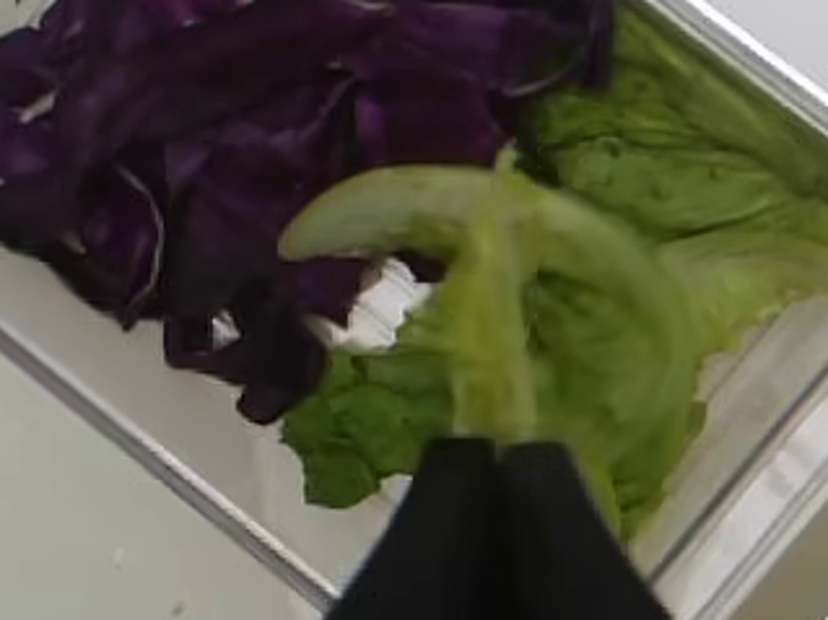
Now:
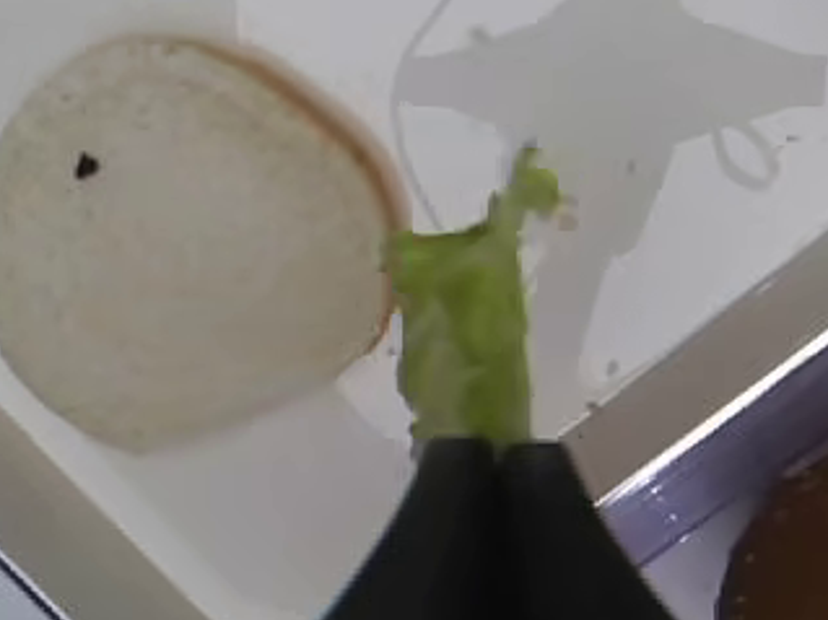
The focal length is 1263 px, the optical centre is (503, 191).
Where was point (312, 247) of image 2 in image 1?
out of view
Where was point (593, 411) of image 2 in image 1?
out of view
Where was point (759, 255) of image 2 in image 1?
out of view
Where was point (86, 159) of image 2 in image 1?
out of view
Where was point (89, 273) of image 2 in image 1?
out of view
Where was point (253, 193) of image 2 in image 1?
out of view
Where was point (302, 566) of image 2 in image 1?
out of view
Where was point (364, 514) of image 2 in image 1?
out of view
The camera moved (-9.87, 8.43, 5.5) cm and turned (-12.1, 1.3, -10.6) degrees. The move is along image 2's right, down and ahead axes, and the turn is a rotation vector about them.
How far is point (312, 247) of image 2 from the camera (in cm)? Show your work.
In image 1: out of view, so can't triangulate
Estimated depth ≈ 25.9 cm
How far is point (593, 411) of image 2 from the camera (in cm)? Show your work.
In image 1: out of view, so can't triangulate
Estimated depth ≈ 27.6 cm
